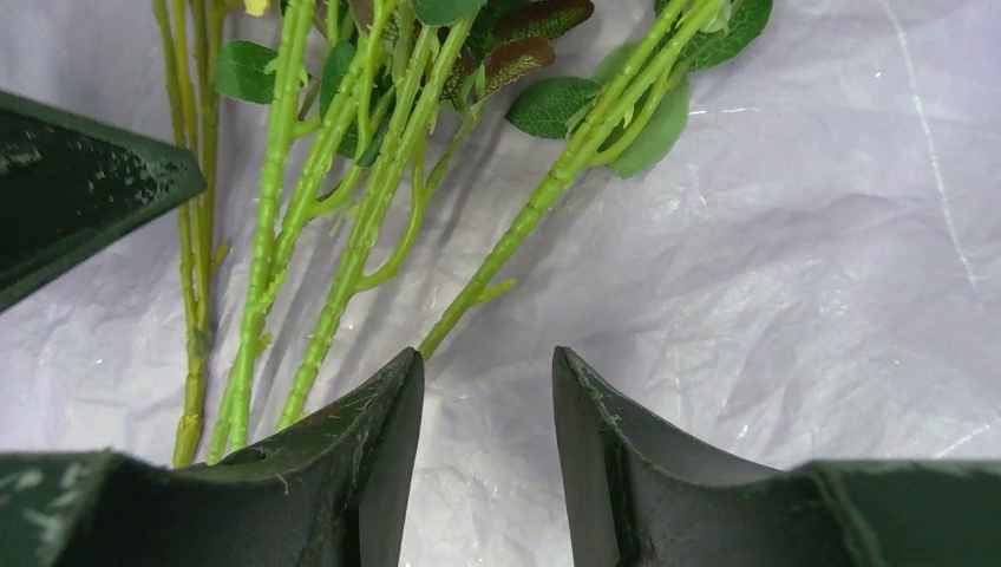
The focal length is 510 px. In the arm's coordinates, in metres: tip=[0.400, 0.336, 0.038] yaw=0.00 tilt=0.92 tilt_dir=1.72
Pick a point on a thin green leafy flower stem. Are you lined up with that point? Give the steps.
Thin green leafy flower stem: at (634, 79)
Where the gripper would land if lowered vertically: (496, 353)
Gap right in the image ≈ 0.041 m
Gap up in the image ≈ 0.077 m
Image right, in the arm's axes = (cos(yaw), sin(yaw)) = (cos(0.00), sin(0.00)) = (1.000, 0.000)
Image up, in the arm's axes = (-sin(yaw), cos(yaw)) = (0.000, 1.000)
Move = gap right · image right + gap up · image up = 0.041 · (1.000, 0.000) + 0.077 · (0.000, 1.000) = (0.041, 0.077) m
Target = tip + move = (0.400, 0.336) + (0.041, 0.077) = (0.441, 0.413) m
Distance to move = √(0.041² + 0.077²) = 0.087 m
Lined up (within 0.02 m)? 0.087 ≥ 0.02, so no
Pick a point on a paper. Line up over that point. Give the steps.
Paper: at (766, 282)
Where the gripper would land if lowered vertically: (496, 353)
Gap right in the image ≈ 0.080 m
Gap up in the image ≈ 0.022 m
Image right, in the arm's axes = (cos(yaw), sin(yaw)) = (cos(0.00), sin(0.00)) = (1.000, 0.000)
Image up, in the arm's axes = (-sin(yaw), cos(yaw)) = (0.000, 1.000)
Move = gap right · image right + gap up · image up = 0.080 · (1.000, 0.000) + 0.022 · (0.000, 1.000) = (0.080, 0.022) m
Target = tip + move = (0.400, 0.336) + (0.080, 0.022) = (0.480, 0.358) m
Distance to move = √(0.080² + 0.022²) = 0.083 m
Already lined up (within 0.02 m)? 0.083 ≥ 0.02, so no
